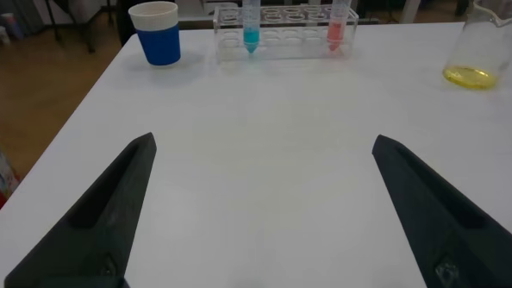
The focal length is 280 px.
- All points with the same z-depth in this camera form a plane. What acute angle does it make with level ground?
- 48 deg.
